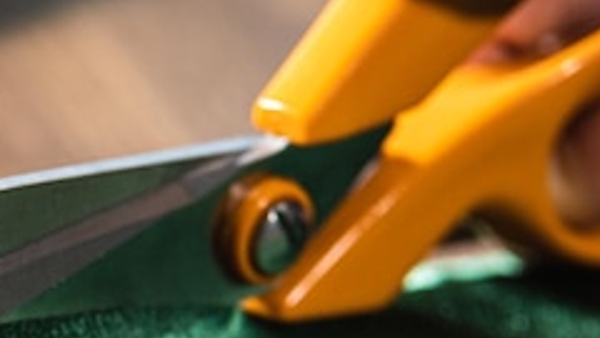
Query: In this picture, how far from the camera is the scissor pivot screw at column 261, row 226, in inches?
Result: 15.7 inches.
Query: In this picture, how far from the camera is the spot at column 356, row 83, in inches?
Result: 15.8 inches.
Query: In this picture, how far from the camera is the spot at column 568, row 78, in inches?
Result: 16.7 inches.
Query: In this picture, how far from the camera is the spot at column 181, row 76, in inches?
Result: 20.3 inches.
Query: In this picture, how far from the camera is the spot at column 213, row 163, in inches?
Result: 15.7 inches.
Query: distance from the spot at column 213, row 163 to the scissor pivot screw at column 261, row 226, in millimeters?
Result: 10 millimeters.
